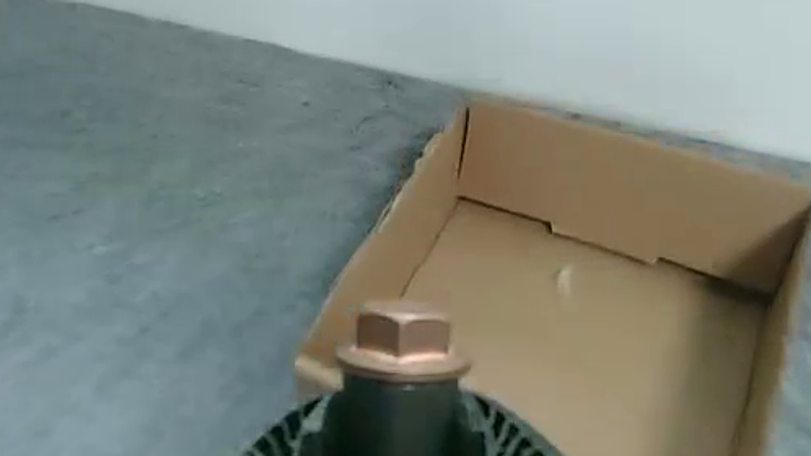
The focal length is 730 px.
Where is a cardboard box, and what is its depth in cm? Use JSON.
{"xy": [614, 272], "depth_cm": 33.2}
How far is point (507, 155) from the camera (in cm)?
34.1
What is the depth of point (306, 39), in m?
0.445
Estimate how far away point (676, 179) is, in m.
0.309
